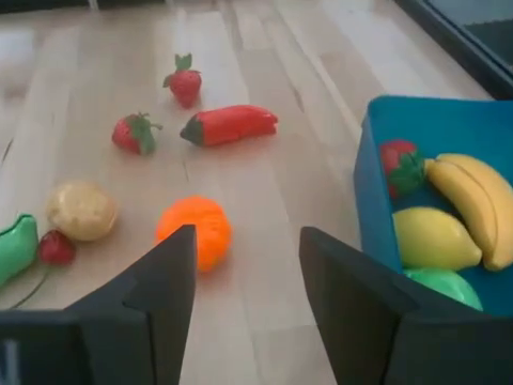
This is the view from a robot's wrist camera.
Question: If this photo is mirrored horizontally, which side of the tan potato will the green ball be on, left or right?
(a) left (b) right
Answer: a

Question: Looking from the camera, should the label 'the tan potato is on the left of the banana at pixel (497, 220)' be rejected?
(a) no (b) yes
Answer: a

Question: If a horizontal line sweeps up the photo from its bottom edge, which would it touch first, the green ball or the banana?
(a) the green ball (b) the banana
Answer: a

